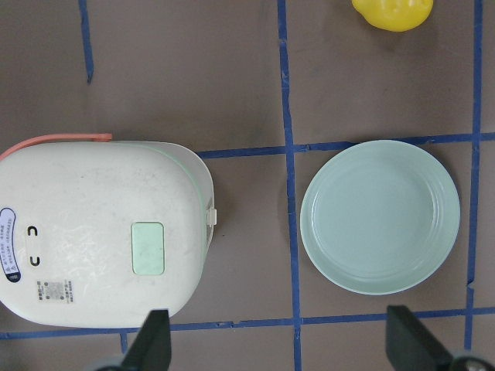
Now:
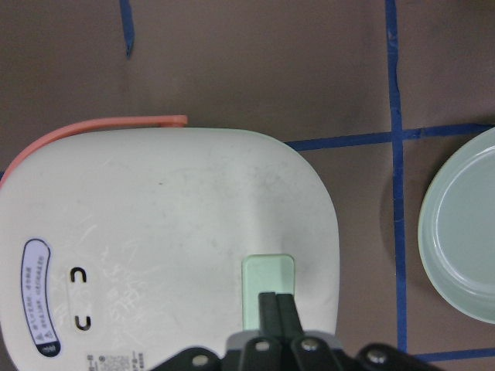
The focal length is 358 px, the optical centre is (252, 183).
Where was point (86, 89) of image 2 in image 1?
[56, 106]
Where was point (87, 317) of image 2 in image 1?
[37, 257]
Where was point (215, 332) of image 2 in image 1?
[114, 269]
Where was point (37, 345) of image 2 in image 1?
[6, 274]
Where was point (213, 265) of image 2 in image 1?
[113, 227]
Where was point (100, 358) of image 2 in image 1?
[45, 283]
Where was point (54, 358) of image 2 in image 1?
[17, 283]
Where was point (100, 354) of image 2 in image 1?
[45, 281]
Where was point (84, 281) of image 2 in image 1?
[36, 235]
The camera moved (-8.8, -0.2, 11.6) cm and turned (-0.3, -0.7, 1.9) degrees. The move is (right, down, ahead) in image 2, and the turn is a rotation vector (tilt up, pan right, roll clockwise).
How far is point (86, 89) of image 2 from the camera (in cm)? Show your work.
In image 1: (56, 106)
Lens distortion: small
Without the rotation = (56, 106) rotated by (0.3, 0.7, -1.9) degrees = (59, 111)
Shift in x = 59 − 86 = -27 px
Pixels from centre = 59 − 252 = -193 px
Depth = (focal length × move right − pixels from centre × move ahead) ÷ shift = (358 × (-8.8) − (-193) × 11.6) ÷ (-27) = (-3150.4 − (-2238.8)) ÷ (-27) = -911.6 ÷ (-27) = 33.8 cm
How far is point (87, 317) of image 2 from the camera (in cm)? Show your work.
In image 1: (37, 257)
Lens distortion: small
Without the rotation = (37, 257) rotated by (0.3, 0.7, -1.9) degrees = (46, 261)
Shift in y = 261 − 317 = -56 px
Pixels from centre = 261 − 183 = 78 px
Depth = (focal length × move down − pixels from centre × move ahead) ÷ shift = (358 × (-0.2) − 78 × 11.6) ÷ (-56) = (-71.6 − 904.8) ÷ (-56) = -976.4 ÷ (-56) = 17.4 cm
